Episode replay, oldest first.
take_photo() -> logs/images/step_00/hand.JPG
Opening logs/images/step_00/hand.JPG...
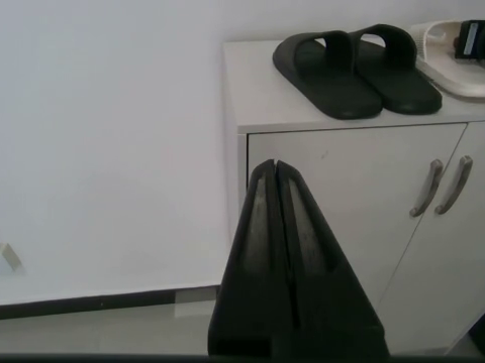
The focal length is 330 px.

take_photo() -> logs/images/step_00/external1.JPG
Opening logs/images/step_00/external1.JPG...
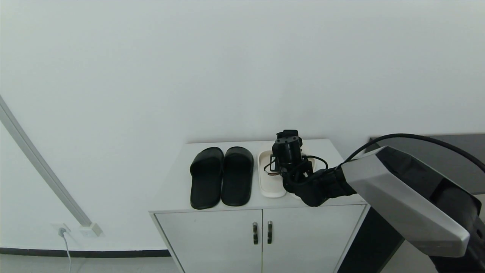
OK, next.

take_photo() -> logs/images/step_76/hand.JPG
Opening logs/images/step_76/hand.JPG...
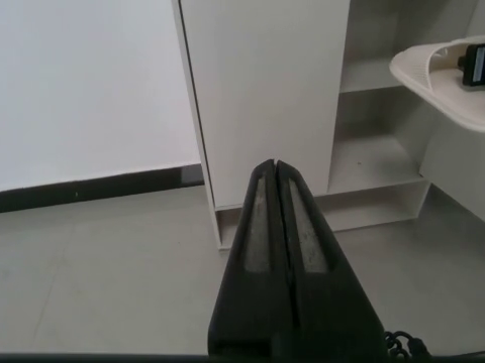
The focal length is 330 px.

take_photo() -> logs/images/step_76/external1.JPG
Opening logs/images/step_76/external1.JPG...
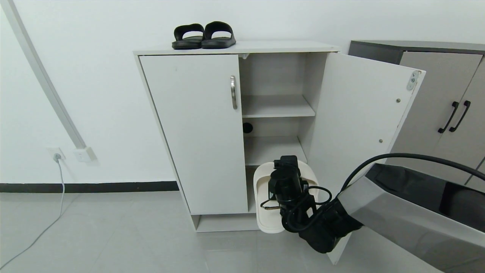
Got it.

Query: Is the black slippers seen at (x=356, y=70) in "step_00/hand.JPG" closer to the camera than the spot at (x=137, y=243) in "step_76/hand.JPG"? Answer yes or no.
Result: yes
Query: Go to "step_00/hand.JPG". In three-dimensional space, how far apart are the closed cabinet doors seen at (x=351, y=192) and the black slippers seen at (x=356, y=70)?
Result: 14.1 centimeters
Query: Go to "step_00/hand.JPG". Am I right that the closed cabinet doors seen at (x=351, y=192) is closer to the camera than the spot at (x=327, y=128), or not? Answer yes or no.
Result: no
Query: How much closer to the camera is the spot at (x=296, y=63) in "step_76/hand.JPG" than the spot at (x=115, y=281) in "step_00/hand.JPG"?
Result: 32.8 centimeters
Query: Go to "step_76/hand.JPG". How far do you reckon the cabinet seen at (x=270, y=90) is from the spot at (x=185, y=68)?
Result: 13.1 centimeters
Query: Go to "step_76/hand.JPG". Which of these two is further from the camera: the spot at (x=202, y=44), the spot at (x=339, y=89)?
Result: the spot at (x=339, y=89)
